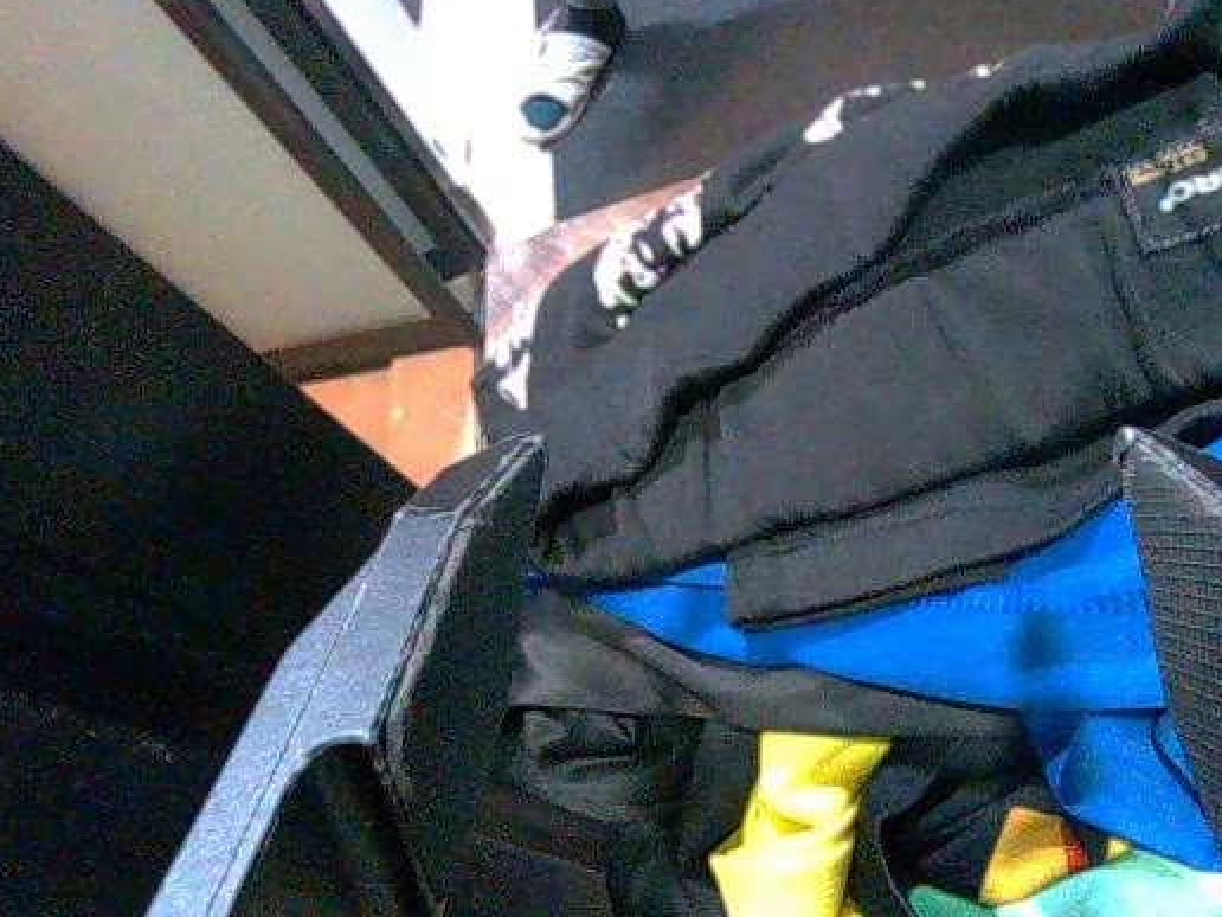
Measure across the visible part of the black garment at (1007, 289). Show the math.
Real size ~ 10.5 cm
Endpoints: (924, 90), (1097, 503)
Apparent size = sqrt((1097 - 924)**2 + (503 - 90)**2) = 448 px
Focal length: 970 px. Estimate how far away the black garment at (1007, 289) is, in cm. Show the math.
Depth = focal length * real size / apparent size = 970 * 10.5 / 448 = 22.7 cm
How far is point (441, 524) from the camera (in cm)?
8.7
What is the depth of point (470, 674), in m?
0.08
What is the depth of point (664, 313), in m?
0.26
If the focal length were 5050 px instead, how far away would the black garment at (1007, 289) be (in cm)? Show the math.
Depth = focal length * real size / apparent size = 5050 * 10.5 / 448 = 118.4 cm
